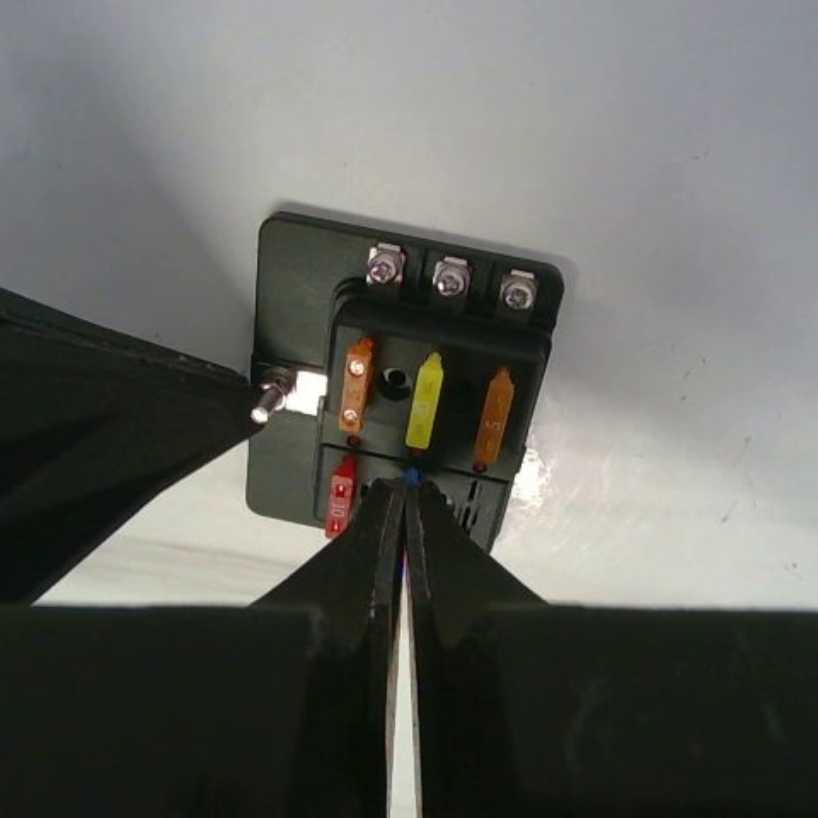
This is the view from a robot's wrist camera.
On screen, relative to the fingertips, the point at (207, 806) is lower.
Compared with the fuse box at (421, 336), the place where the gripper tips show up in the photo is lower.
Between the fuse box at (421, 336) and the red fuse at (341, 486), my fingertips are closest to the red fuse.
